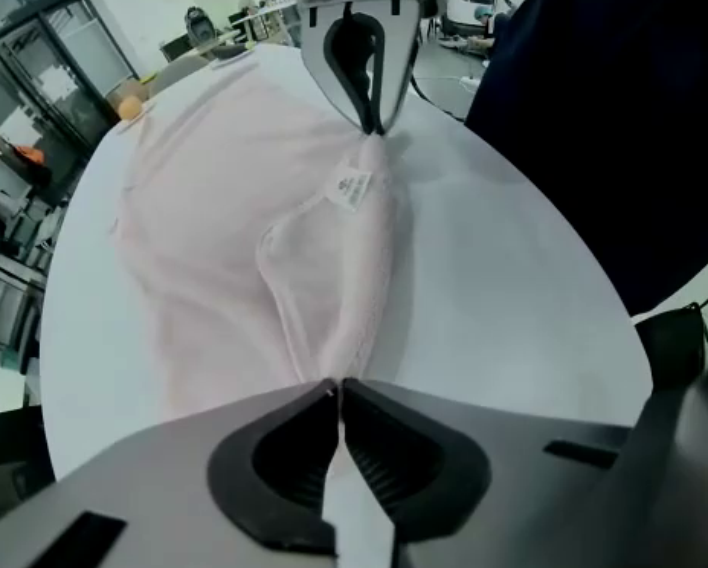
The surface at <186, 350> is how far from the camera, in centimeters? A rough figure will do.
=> Approximately 15 centimeters
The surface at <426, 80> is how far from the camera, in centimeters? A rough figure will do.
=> Approximately 156 centimeters
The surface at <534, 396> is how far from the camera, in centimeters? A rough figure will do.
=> Approximately 13 centimeters
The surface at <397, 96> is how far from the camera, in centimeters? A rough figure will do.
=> Approximately 14 centimeters
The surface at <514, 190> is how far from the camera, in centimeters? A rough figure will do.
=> Approximately 19 centimeters
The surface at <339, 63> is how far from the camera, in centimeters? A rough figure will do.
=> Approximately 13 centimeters
